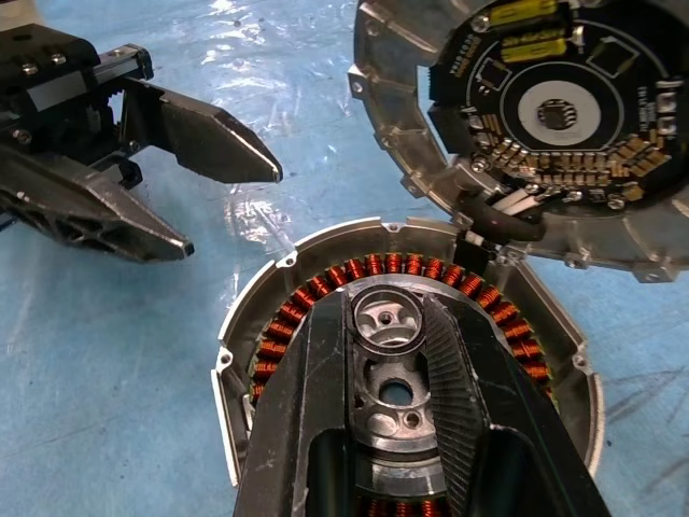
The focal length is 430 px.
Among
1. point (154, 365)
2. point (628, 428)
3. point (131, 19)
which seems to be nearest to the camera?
point (628, 428)

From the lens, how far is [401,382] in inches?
3.97

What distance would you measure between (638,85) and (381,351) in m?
0.071

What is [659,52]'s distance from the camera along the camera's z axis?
68 mm

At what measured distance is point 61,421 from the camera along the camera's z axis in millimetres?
140

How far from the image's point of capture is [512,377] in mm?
69

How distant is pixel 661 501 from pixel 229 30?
0.356m

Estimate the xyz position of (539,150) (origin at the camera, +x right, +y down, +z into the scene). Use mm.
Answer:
(44, -24, 95)

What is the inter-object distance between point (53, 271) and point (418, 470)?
0.558 feet

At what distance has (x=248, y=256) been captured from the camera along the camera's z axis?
177 mm

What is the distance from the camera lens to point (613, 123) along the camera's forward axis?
0.081 metres

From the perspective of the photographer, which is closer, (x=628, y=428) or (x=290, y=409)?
(x=290, y=409)

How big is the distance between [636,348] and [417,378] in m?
0.090

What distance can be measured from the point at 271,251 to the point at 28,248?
0.371ft

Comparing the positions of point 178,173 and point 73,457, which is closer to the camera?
point 73,457

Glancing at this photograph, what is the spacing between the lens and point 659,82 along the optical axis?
71mm

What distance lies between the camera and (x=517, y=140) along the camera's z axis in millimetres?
96

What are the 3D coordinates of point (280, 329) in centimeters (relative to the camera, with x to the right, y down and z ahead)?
(-1.7, 1.9, 11.8)

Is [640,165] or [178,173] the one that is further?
[178,173]

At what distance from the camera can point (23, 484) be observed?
12.8 cm

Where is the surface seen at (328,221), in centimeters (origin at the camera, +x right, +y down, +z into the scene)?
(-0.5, -1.7, 18.8)

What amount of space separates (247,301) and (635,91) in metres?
0.098

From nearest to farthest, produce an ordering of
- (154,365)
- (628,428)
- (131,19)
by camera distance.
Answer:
(628,428), (154,365), (131,19)
